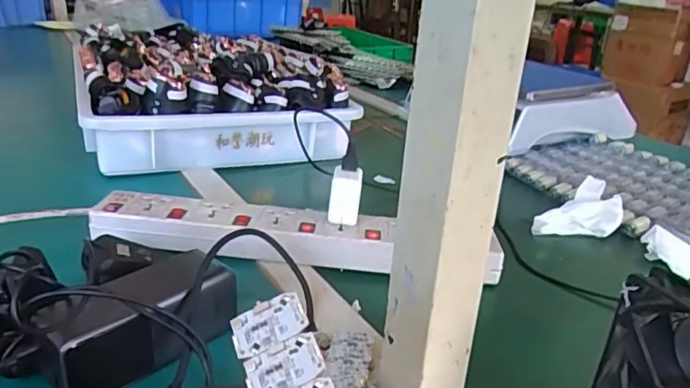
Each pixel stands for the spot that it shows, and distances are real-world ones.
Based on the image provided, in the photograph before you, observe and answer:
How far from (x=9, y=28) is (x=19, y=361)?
6.576ft

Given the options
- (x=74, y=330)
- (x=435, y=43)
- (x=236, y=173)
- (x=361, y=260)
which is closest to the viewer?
(x=435, y=43)

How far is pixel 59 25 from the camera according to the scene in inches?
76.34

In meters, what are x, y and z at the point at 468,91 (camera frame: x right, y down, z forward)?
(0.058, -0.048, 0.256)

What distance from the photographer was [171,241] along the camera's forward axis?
1.696 ft

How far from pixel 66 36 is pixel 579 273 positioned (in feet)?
6.38

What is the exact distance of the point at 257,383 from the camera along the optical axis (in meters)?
0.20

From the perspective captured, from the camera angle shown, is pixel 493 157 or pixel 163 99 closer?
pixel 493 157

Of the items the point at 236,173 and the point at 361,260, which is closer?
the point at 361,260

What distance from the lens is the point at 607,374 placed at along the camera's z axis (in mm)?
347

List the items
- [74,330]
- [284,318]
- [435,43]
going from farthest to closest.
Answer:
[74,330]
[435,43]
[284,318]

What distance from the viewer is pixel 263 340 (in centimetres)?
20.9

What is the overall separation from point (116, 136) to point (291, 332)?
54.6cm

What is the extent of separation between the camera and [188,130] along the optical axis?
69.9cm

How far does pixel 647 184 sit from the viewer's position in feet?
2.39

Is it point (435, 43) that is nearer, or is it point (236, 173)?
point (435, 43)

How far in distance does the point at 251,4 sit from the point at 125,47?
46.92 inches

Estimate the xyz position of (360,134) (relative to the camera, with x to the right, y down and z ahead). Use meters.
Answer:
(0.028, -0.105, 0.965)

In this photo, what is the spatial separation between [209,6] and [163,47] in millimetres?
1023

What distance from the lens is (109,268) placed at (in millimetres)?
413

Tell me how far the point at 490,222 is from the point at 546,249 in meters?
0.34

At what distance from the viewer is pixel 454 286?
1.005ft

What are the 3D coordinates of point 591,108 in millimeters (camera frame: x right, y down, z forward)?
(399, -139, 887)
